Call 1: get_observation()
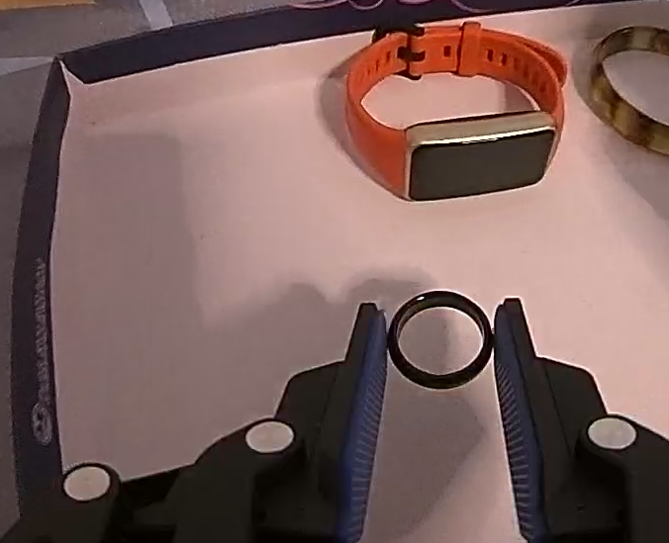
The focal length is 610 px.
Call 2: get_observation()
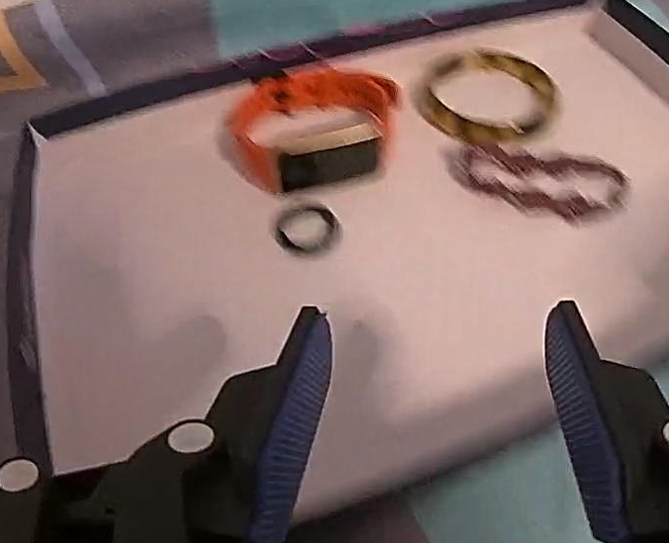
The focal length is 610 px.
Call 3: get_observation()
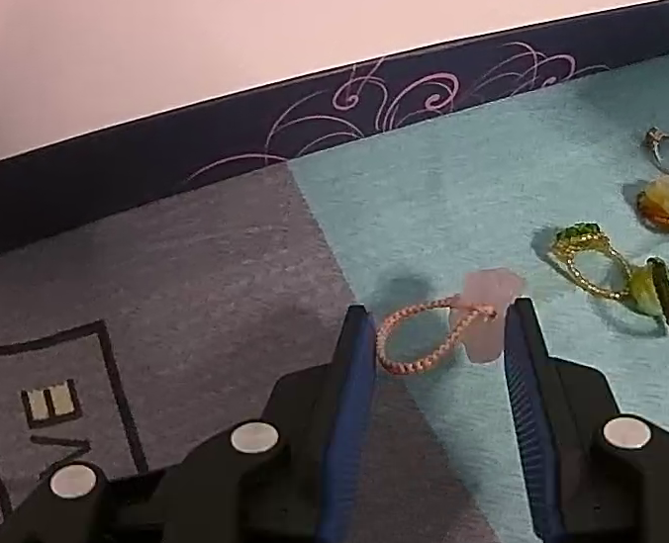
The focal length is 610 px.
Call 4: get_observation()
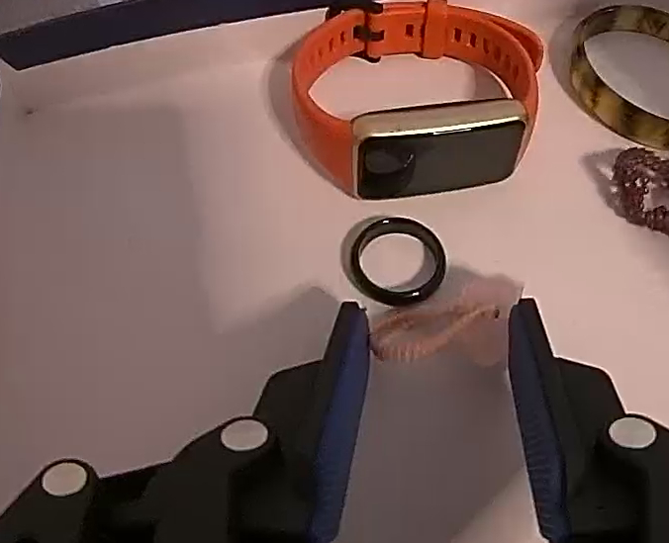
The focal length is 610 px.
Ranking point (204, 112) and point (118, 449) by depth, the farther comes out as point (204, 112).
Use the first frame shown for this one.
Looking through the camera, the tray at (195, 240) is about 167 mm away.
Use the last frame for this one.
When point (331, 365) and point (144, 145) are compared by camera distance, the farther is point (144, 145).
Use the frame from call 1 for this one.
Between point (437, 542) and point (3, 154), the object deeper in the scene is point (3, 154).
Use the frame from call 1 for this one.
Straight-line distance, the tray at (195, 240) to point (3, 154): 84 mm.
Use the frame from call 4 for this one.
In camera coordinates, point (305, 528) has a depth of 75 mm.
